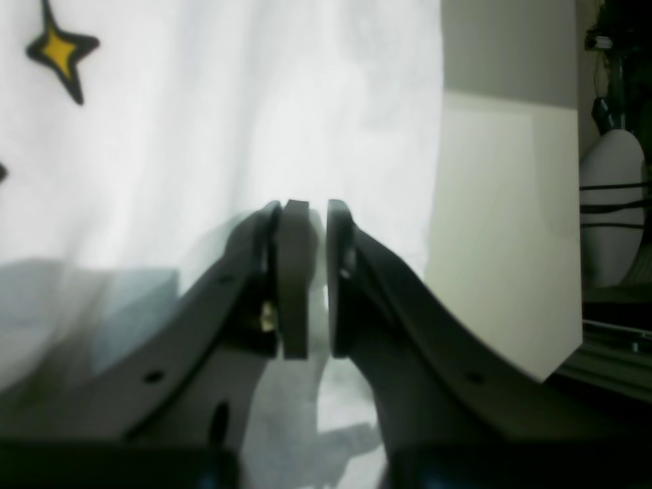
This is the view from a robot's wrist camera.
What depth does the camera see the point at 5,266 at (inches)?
3.8
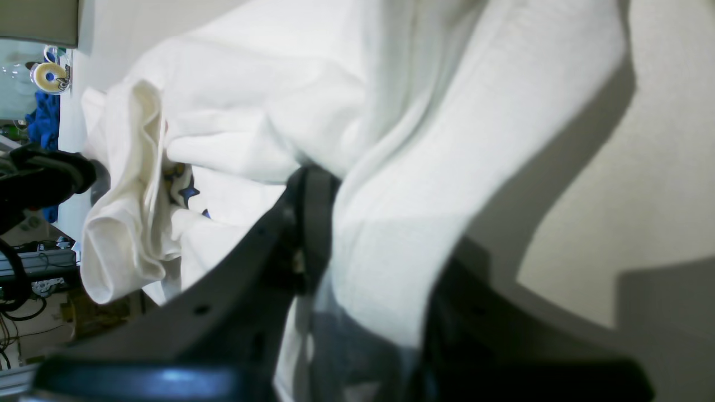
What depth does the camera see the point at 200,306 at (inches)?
2.3
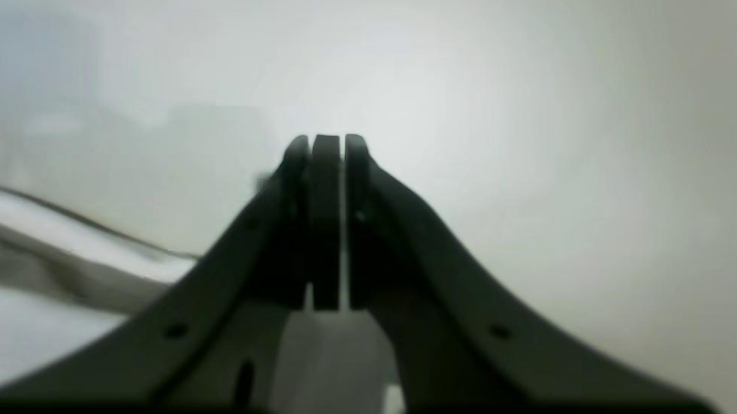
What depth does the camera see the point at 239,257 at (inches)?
2.9
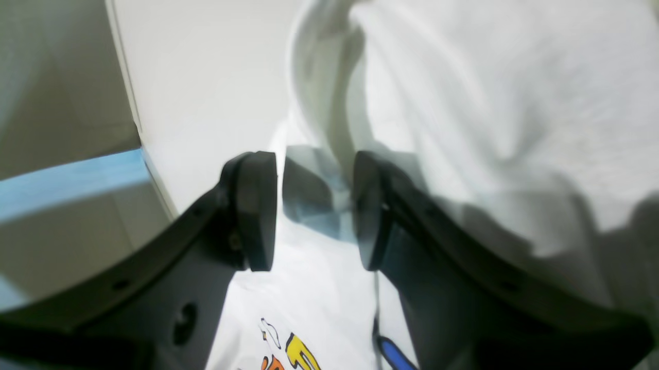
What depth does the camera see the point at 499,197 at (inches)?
3.3
